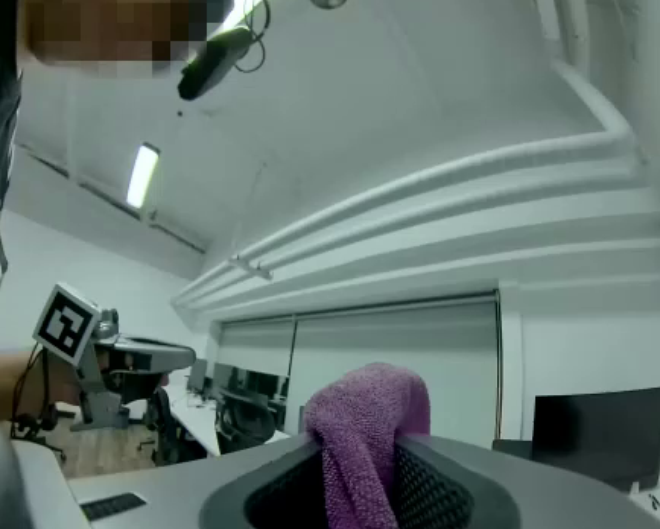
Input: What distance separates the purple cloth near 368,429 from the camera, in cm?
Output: About 7.8 centimeters from the camera.
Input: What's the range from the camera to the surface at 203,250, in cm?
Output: The depth is 407.1 centimeters.
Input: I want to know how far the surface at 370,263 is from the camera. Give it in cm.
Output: 154.0 centimeters or so.
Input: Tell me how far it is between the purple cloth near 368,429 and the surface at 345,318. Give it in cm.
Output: Around 177.8 centimeters, point to point.
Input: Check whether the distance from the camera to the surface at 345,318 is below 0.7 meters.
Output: no
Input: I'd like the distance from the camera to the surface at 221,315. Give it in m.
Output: 3.001 meters, roughly.
